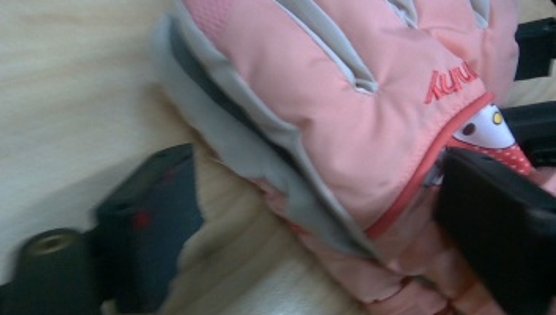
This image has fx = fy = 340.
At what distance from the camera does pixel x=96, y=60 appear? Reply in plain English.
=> In this image, the depth of pixel x=96, y=60 is roughly 0.137 m.
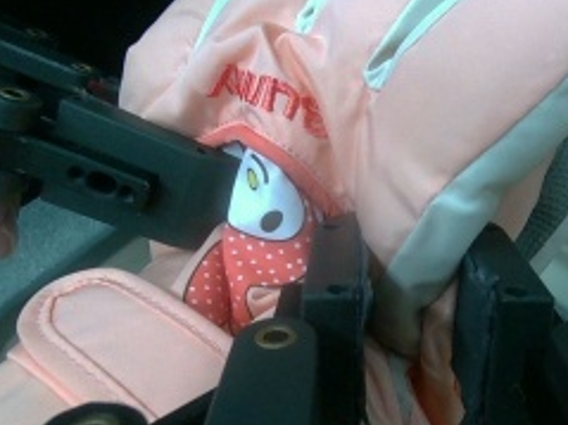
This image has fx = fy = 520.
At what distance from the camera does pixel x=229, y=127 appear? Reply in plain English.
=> In this image, the depth of pixel x=229, y=127 is roughly 0.104 m.
